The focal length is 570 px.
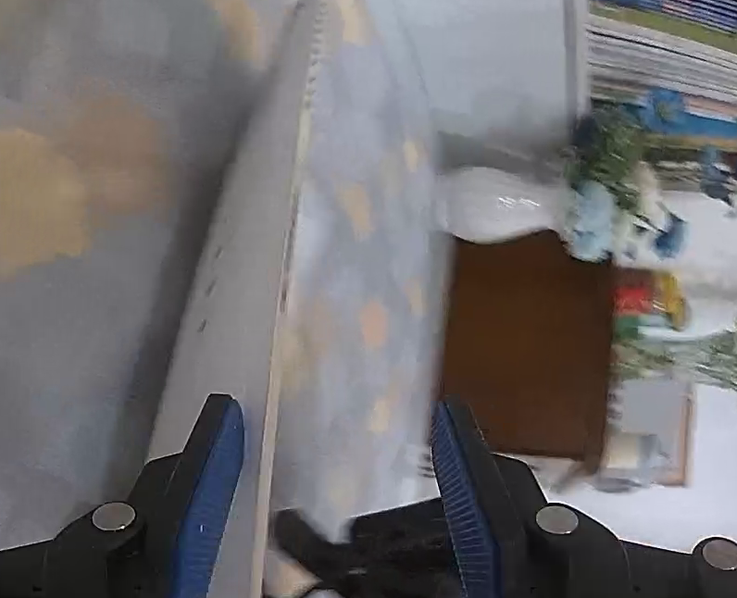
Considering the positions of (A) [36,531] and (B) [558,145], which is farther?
(B) [558,145]

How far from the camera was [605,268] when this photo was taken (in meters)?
0.719

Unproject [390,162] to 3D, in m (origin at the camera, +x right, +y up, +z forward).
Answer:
(0.019, 0.116, 0.478)

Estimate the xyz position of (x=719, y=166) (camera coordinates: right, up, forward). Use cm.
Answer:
(42.1, 15.0, 57.3)

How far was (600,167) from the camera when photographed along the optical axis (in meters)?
0.597

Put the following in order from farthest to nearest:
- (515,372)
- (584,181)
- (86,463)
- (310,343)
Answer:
(515,372), (584,181), (310,343), (86,463)

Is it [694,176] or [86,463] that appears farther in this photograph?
[694,176]

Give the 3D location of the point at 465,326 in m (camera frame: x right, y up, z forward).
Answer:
(0.127, -0.036, 0.742)

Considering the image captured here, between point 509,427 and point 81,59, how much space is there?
0.637 m

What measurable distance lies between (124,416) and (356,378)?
252mm

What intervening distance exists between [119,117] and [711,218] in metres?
0.803

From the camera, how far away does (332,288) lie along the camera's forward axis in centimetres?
37.1

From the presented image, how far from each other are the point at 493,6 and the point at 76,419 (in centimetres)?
48.8

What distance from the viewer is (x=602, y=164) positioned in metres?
0.596

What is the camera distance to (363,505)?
46.2 cm

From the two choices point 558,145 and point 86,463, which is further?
point 558,145

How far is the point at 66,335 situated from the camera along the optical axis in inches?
6.23

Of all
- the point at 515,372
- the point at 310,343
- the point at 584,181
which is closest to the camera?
the point at 310,343

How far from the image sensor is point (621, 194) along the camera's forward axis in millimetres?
604

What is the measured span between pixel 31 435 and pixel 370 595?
13.0 cm

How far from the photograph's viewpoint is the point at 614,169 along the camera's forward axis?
0.596 m

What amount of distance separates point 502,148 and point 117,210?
59.1 centimetres

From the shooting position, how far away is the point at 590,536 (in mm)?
76
